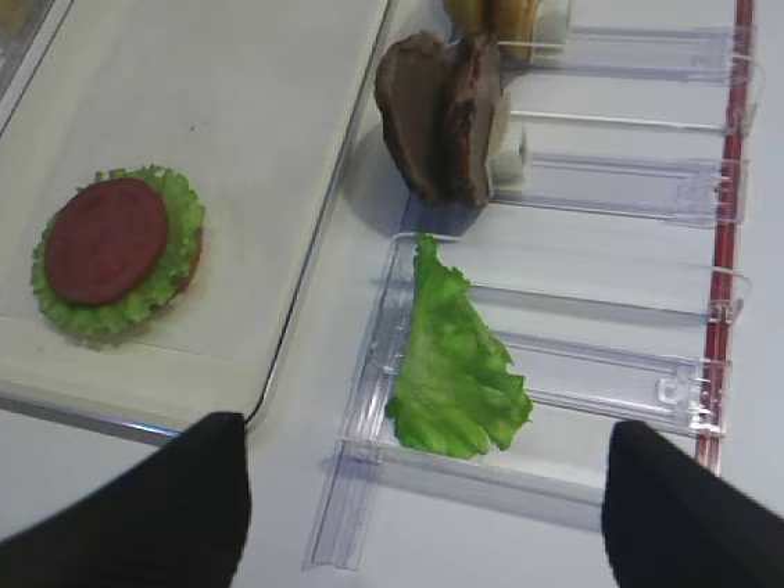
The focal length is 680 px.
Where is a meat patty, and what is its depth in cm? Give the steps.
Pixel: (107, 241)
Endpoints: (56, 291), (154, 193)
Apparent size = sqrt((154 - 56)^2 + (291 - 193)^2) = 139 px
True size ≈ 8.0 cm
Depth = focal length * true size / apparent size = 680 * 8.0 / 139 = 39.1 cm
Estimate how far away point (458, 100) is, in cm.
32.1
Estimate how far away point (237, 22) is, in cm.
49.6
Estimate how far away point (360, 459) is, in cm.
35.7
